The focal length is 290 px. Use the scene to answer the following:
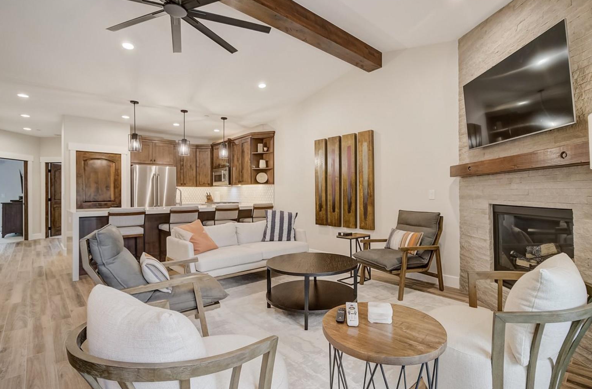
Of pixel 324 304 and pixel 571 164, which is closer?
pixel 571 164

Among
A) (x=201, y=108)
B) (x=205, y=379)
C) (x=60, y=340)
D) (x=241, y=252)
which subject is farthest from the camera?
(x=201, y=108)

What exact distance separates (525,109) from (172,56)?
3937mm

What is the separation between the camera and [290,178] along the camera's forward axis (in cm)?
627

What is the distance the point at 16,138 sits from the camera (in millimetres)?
7752

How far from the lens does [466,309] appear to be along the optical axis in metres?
1.87

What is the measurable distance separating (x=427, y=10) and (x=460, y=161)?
1.74 meters

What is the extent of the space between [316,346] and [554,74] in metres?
2.79

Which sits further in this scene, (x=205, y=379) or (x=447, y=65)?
(x=447, y=65)

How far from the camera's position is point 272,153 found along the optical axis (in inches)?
265

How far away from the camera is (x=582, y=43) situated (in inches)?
82.8

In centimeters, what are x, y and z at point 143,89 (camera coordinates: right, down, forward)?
(-250, -172, 484)

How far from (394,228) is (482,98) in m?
1.91

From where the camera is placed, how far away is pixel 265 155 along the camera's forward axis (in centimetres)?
688

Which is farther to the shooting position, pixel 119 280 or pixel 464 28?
pixel 464 28

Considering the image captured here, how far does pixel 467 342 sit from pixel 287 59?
12.8 feet

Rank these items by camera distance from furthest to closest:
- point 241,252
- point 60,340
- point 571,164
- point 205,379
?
point 241,252 → point 60,340 → point 571,164 → point 205,379

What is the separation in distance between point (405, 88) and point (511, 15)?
149 centimetres

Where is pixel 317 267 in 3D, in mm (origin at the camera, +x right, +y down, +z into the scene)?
(208, 708, 2827)

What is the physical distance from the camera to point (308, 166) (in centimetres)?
577

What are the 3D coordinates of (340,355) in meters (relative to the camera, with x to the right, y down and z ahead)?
(0.22, 0.79, 1.44)

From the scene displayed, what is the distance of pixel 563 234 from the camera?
2.31 m

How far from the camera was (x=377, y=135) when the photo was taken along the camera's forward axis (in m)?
4.56
